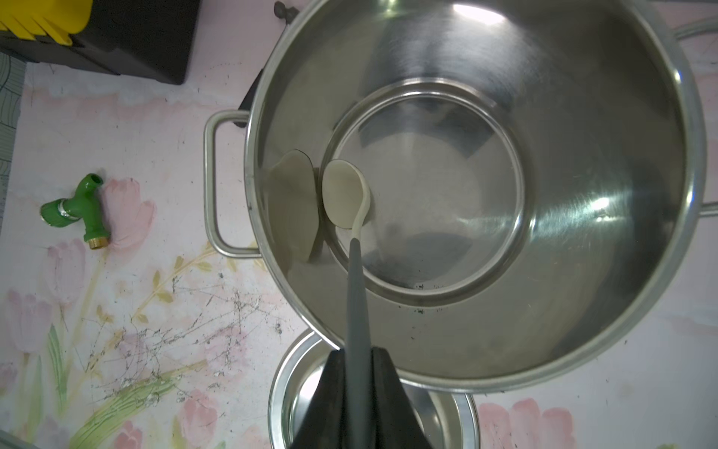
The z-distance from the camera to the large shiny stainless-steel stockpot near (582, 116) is 0.197 m.
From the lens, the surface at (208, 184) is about 0.167 m away.
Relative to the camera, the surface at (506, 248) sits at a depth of 0.293 m.
